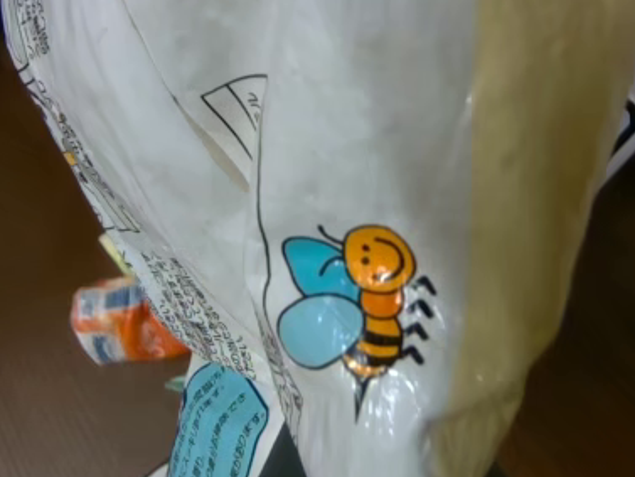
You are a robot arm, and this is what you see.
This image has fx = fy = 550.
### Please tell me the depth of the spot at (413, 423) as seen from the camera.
Roughly 6.2cm.

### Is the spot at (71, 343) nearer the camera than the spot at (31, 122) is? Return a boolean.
True

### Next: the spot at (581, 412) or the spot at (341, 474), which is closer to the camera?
The nearer one is the spot at (341, 474).

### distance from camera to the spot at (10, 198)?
I'd estimate 42.2cm.

